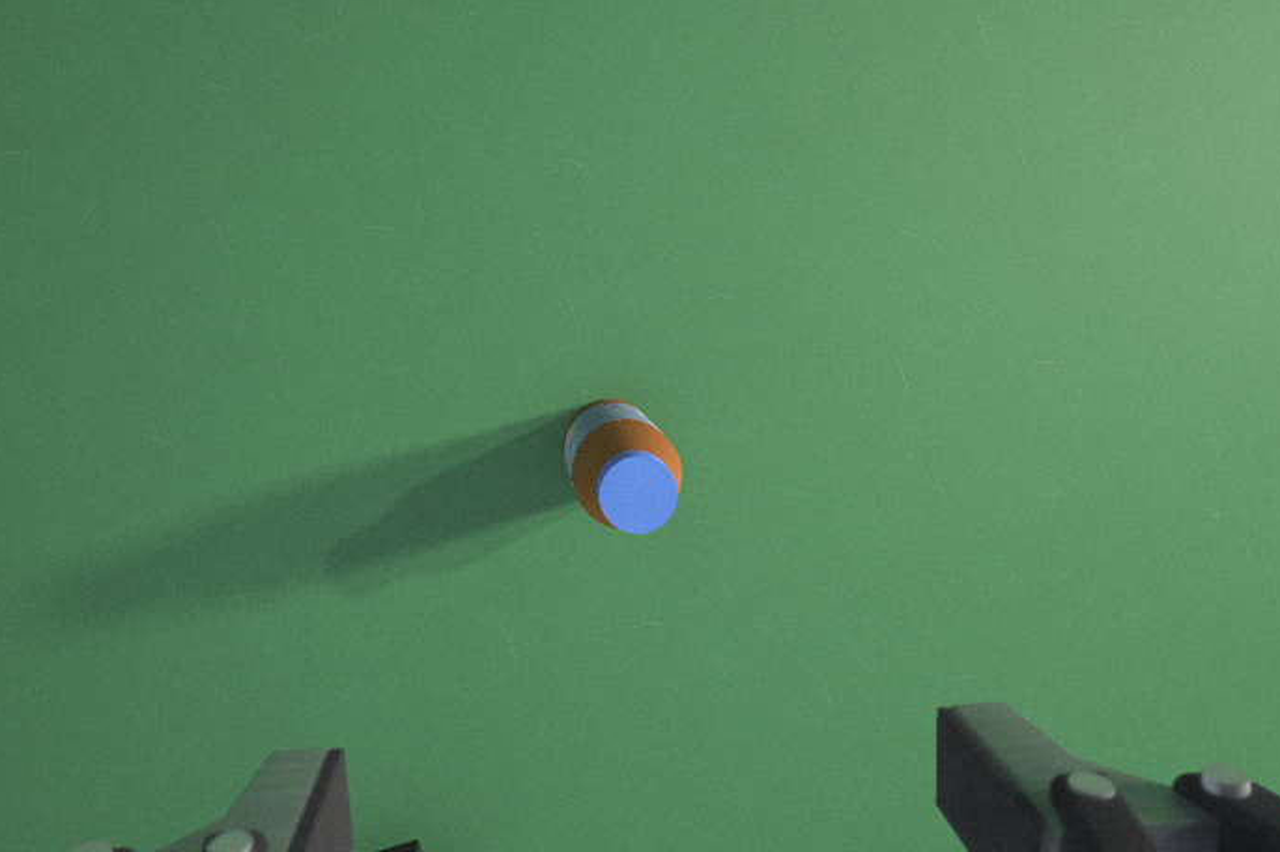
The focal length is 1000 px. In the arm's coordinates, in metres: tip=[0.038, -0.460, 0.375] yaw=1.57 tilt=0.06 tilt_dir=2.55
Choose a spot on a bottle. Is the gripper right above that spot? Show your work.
Bottle: pixel (621, 466)
Where the gripper would land: (545, 412)
Gap right in the picture ≈ 0.024 m
Gap up in the picture ≈ -0.007 m
Picture right, in the arm's axes = (cos(yaw), sin(yaw)) = (cos(1.57), sin(1.57)) = (0.001, 1.000)
Picture up, in the arm's axes = (-sin(yaw), cos(yaw)) = (-1.000, 0.001)
Move = gap right × picture right + gap up × picture up = 0.024 × (0.001, 1.000) + (-0.007) × (-1.000, 0.001) = (0.007, 0.024) m
Target = tip + move = (0.038, -0.460) + (0.007, 0.024) = (0.045, -0.436) m
Length of the move = √(0.007² + 0.024²) = 0.025 m
Lined up (within 0.02 m)? 0.025 ≥ 0.02, so no
